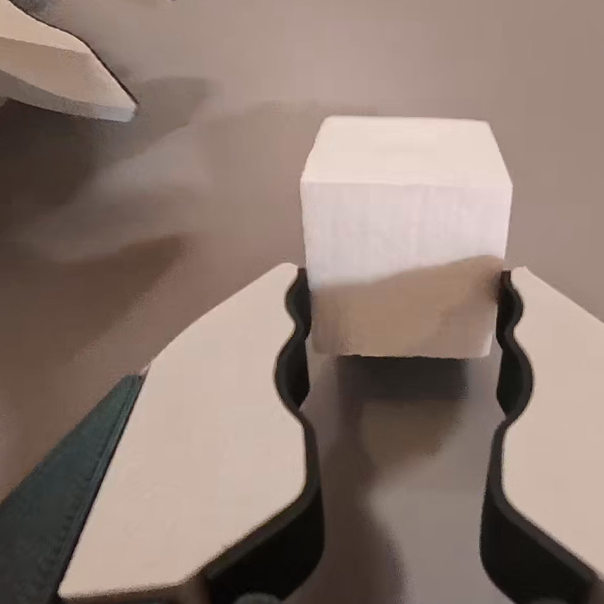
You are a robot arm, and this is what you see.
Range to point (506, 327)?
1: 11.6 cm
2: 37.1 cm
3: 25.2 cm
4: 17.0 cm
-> 1: 11.6 cm
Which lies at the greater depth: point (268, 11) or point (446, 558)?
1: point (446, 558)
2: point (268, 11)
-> 2: point (268, 11)
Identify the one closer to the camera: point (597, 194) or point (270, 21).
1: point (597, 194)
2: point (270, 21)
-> 1: point (597, 194)
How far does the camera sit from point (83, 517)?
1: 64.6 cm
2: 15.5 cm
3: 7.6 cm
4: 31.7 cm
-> 3: 7.6 cm
